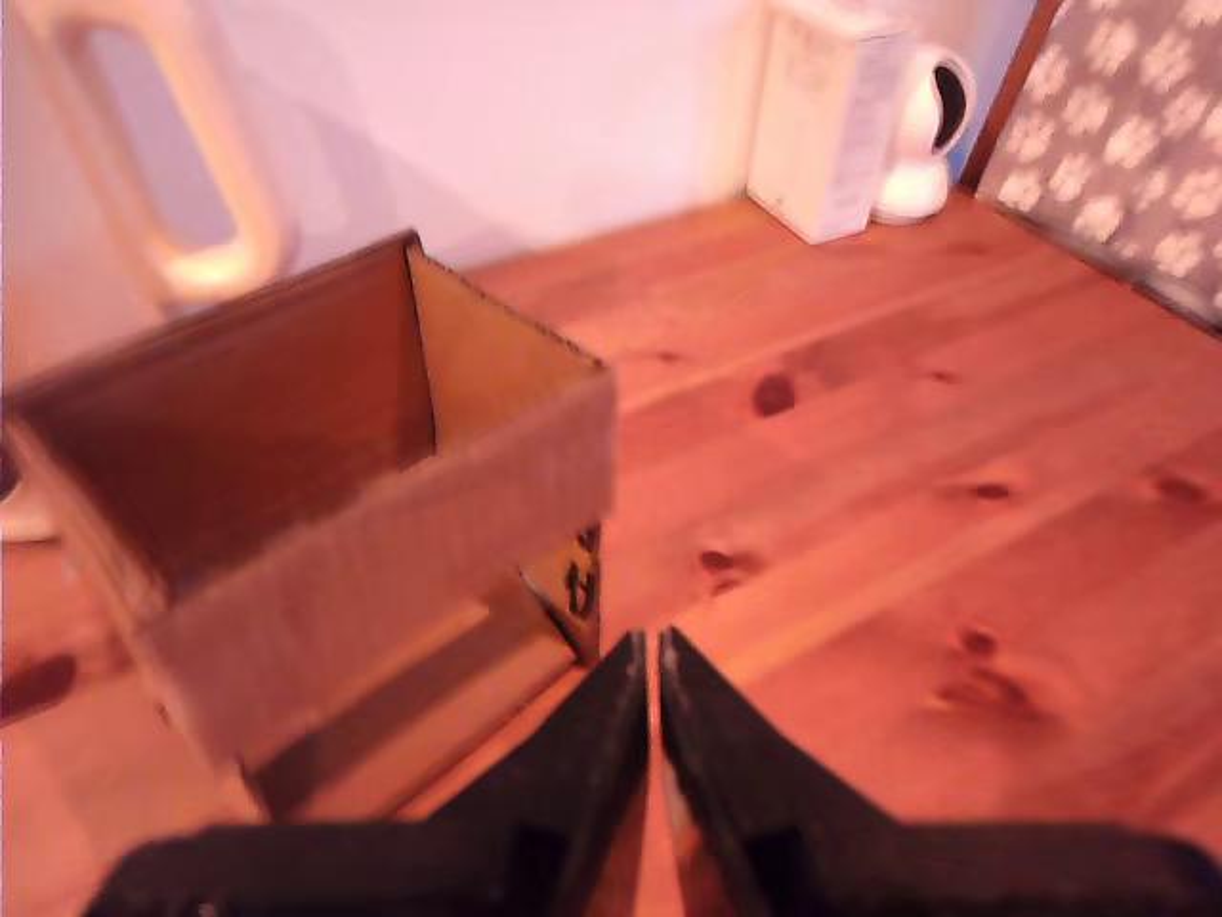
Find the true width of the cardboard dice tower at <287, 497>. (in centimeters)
That'd be about 15.8 centimeters.

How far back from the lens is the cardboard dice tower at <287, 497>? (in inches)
It's about 14.6 inches away.

